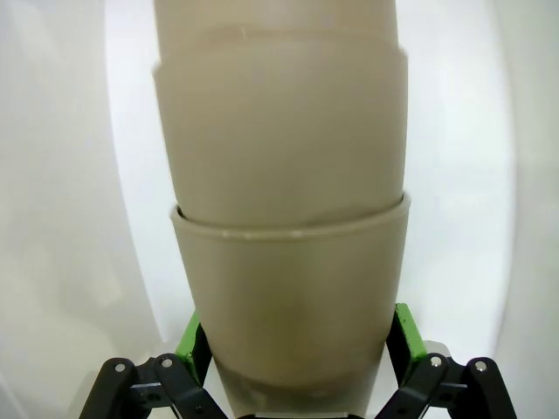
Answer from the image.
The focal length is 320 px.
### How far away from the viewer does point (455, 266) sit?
215 millimeters

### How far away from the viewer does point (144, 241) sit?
222 millimeters

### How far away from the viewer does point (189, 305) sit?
218 millimeters

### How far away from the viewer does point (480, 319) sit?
213 millimeters

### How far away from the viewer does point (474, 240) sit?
212 millimeters

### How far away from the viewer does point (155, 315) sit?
219 millimeters

